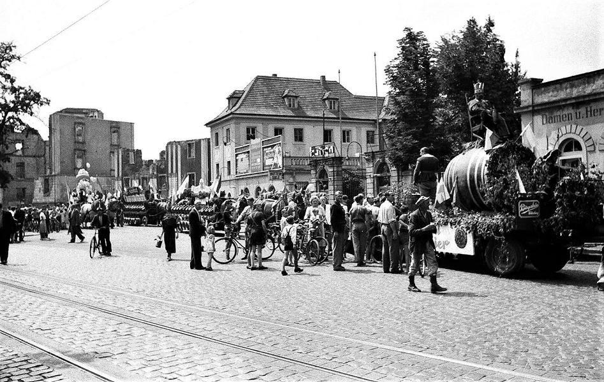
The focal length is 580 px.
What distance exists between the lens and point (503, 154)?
12219mm

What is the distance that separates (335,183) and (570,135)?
16.2m

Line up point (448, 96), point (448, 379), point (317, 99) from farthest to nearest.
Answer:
point (317, 99)
point (448, 96)
point (448, 379)

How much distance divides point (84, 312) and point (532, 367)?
254 inches

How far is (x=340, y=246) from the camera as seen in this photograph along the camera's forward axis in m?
14.3

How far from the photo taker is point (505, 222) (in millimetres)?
11594

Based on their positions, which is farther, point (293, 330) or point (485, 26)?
point (485, 26)

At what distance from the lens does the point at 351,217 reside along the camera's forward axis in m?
15.2

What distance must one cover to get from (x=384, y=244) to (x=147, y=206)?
32.7m

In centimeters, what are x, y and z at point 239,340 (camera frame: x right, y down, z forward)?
(-74, 177, 687)

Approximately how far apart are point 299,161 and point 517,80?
17325 millimetres

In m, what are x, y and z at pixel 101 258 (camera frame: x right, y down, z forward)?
(-6.59, 2.24, 19.16)

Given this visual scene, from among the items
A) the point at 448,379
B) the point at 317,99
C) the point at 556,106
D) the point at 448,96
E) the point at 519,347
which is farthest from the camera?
the point at 317,99

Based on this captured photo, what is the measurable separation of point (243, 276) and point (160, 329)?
587 centimetres

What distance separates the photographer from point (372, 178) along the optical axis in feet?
120

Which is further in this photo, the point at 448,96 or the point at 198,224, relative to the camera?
the point at 448,96

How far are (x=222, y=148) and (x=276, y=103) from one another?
24.4ft

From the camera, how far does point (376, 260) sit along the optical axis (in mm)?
15781

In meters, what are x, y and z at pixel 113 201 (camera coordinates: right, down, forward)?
(-15.00, 0.84, 46.38)

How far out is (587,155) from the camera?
24000 millimetres

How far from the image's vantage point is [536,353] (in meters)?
6.11

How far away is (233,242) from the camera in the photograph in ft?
55.3

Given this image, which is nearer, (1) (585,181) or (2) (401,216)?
(1) (585,181)
